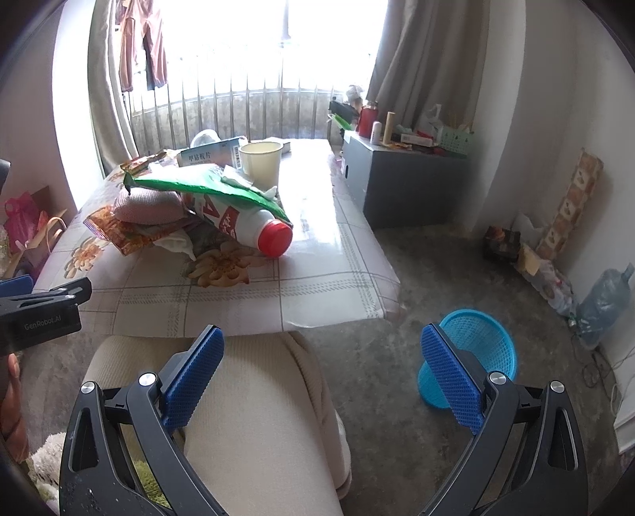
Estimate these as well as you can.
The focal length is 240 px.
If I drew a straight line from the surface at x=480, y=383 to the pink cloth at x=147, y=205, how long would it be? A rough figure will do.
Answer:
14 inches
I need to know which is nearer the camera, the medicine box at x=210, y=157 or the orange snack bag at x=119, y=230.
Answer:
the orange snack bag
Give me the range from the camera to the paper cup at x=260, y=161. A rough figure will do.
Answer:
13 inches
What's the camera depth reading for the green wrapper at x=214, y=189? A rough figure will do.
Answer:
9 inches
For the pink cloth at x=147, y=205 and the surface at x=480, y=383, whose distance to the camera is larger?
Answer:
the pink cloth at x=147, y=205
